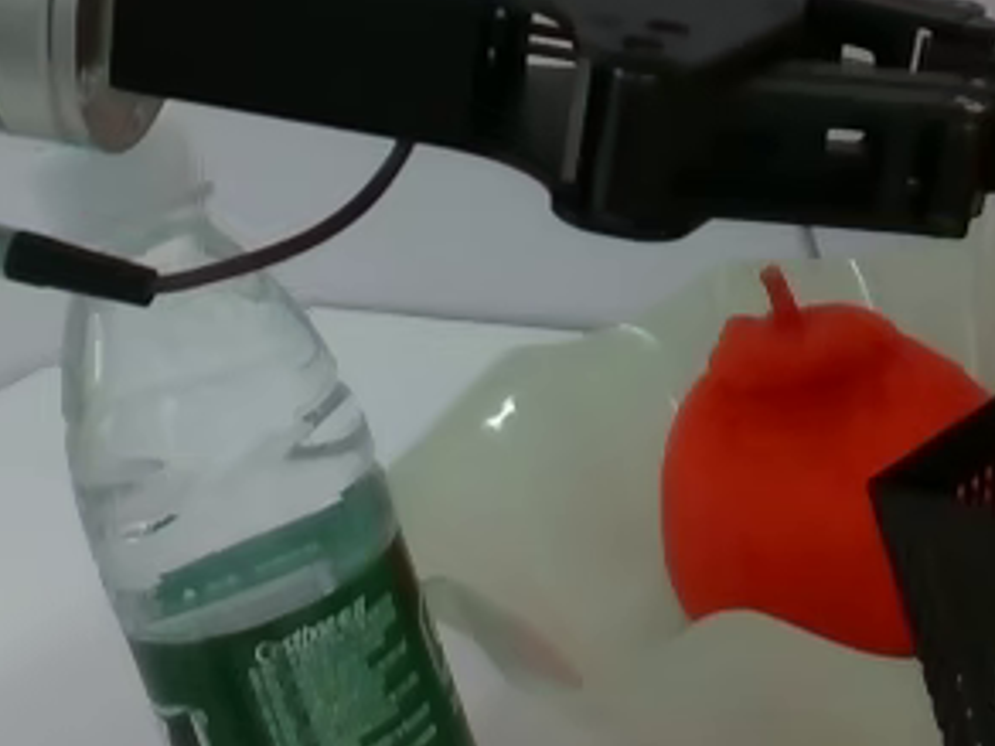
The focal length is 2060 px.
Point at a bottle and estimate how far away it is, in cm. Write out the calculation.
Pixel: (230, 485)
Endpoints: (138, 654), (409, 564)
Span in the image = √((409 − 138)² + (654 − 564)²) = 286 px
Actual span ≈ 5.6 cm
Distance from the camera = focal length × actual span / span in the image = 2060 × 5.6 / 286 = 40.3 cm
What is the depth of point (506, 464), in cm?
53.7
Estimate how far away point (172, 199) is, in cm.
39.3
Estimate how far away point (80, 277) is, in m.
0.363
